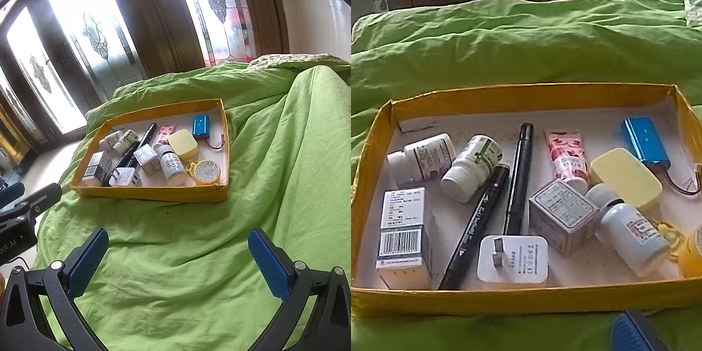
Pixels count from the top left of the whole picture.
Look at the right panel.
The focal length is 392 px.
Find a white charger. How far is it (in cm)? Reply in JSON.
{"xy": [513, 259], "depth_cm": 27.4}
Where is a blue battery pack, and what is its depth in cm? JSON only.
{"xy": [647, 138], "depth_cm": 34.7}
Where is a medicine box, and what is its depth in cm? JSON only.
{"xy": [406, 237], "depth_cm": 28.4}
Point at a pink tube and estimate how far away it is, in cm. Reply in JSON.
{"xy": [567, 154], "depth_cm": 34.5}
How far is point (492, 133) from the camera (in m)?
0.393
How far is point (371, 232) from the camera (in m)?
0.320
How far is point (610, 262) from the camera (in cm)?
28.9
